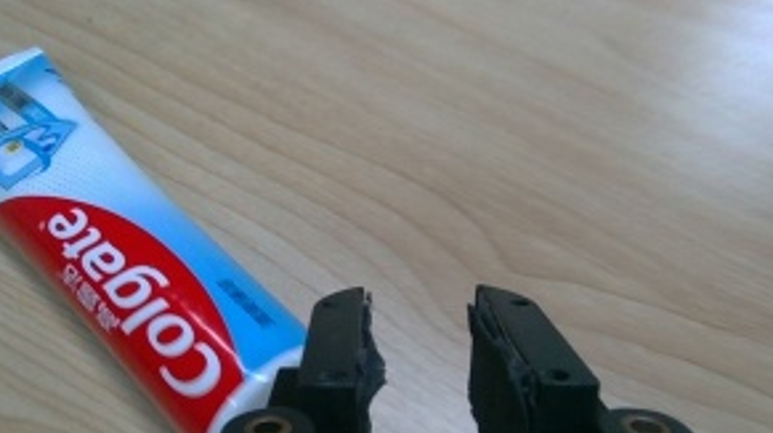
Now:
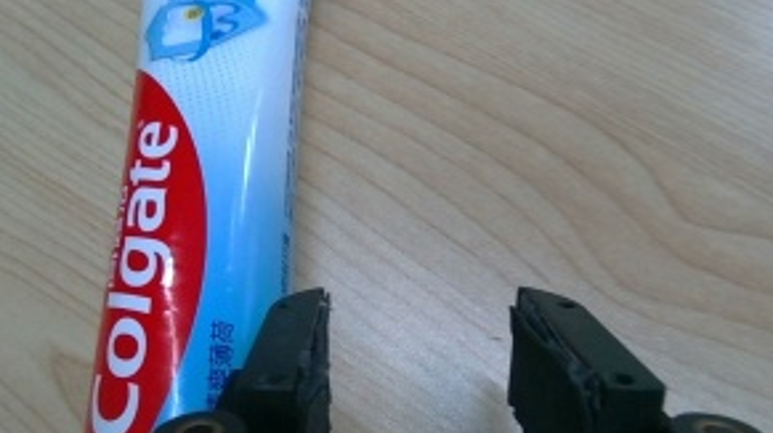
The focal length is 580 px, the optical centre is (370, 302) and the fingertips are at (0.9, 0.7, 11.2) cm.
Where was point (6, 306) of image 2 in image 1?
out of view
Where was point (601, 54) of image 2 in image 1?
[448, 137]
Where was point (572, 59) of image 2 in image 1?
[424, 142]
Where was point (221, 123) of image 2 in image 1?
[118, 189]
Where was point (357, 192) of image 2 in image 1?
[242, 256]
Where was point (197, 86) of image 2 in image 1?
[67, 179]
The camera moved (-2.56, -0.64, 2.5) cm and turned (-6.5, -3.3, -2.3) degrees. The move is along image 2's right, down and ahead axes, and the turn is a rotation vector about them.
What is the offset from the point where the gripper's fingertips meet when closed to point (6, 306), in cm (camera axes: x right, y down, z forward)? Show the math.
In image 1: out of view, so can't triangulate
Depth by eye ≈ 15.2 cm
Right of the camera = (x - centre x) × depth / focal length = (6 - 370) × 15.2 / 580 = -9.5 cm
Down from the camera = (y - centre y) × depth / focal length = (306 - 302) × 15.2 / 580 = 0.1 cm
Offset = (right, down, depth) - fingertips = (-9.5, 0.1, 15.2) - (0.9, 0.7, 11.2) = (-10.4, -0.6, 4.0) cm
Is that point where the fingertips would close? no
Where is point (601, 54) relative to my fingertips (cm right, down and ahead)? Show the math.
In image 1: (448, 137)
Lens distortion: small
Without the rotation = (448, 137) rotated by (6.5, 3.3, 2.3) degrees = (494, 65)
Shift in x = 494 - 601 = -107 px
Pixels from centre = 494 - 370 = 124 px
Depth = (focal length × move right - pixels from centre × move ahead) / shift = (580 × (-2.56) - 124 × 2.5) / (-107) = (-1484.8 - 310) / (-107) = -1794.8 / (-107) = 16.8 cm
Right of the camera = (x - centre x) × depth / focal length = (601 - 370) × 16.8 / 580 = 6.7 cm
Down from the camera = (y - centre y) × depth / focal length = (54 - 302) × 16.8 / 580 = -7.2 cm
Offset = (right, down, depth) - fingertips = (6.7, -7.2, 16.8) - (0.9, 0.7, 11.2) = (5.8, -7.9, 5.6) cm
Is that point where the fingertips would close? no
